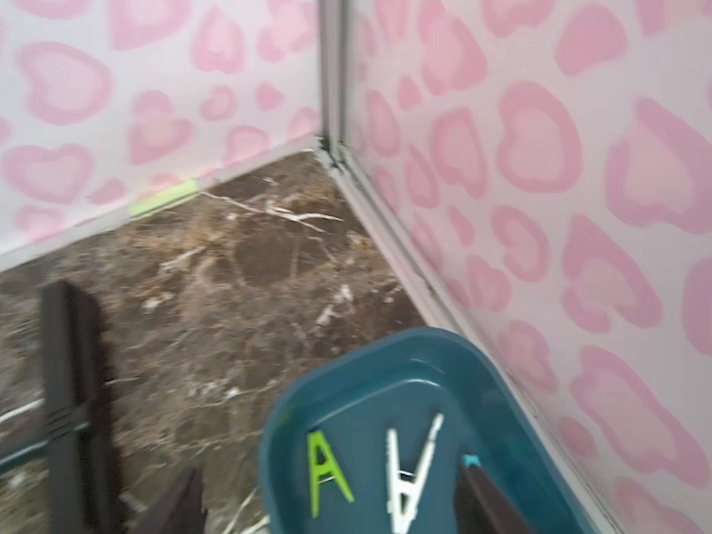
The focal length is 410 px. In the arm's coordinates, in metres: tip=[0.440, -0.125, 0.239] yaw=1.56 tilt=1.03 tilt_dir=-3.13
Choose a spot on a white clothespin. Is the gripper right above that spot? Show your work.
White clothespin: at (403, 489)
Spot straight below the gripper: (338, 481)
Offset right in the picture ≈ 0.045 m
Offset up in the picture ≈ -0.004 m
Picture right, in the arm's axes = (cos(yaw), sin(yaw)) = (cos(1.56), sin(1.56)) = (0.011, 1.000)
Picture up, in the arm's axes = (-sin(yaw), cos(yaw)) = (-1.000, 0.011)
Move = offset right * picture right + offset up * picture up = 0.045 * (0.011, 1.000) + (-0.004) * (-1.000, 0.011) = (0.004, 0.045) m
New position = tip + move = (0.440, -0.125) + (0.004, 0.045) = (0.444, -0.080) m
Length of the move = sqrt(0.004^2 + 0.045^2) = 0.045 m
Lined up (within 0.02 m)? 0.045 >= 0.02, so no
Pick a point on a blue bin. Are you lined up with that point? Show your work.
Blue bin: at (419, 374)
Spot straight below the gripper: (338, 481)
Offset right in the picture ≈ 0.064 m
Offset up in the picture ≈ 0.069 m
Picture right, in the arm's axes = (cos(yaw), sin(yaw)) = (cos(1.56), sin(1.56)) = (0.011, 1.000)
Picture up, in the arm's axes = (-sin(yaw), cos(yaw)) = (-1.000, 0.011)
Move = offset right * picture right + offset up * picture up = 0.064 * (0.011, 1.000) + 0.069 * (-1.000, 0.011) = (-0.068, 0.065) m
New position = tip + move = (0.440, -0.125) + (-0.068, 0.065) = (0.372, -0.060) m
Length of the move = sqrt((-0.068)^2 + 0.065^2) = 0.094 m
Lined up (within 0.02 m)? 0.094 >= 0.02, so no
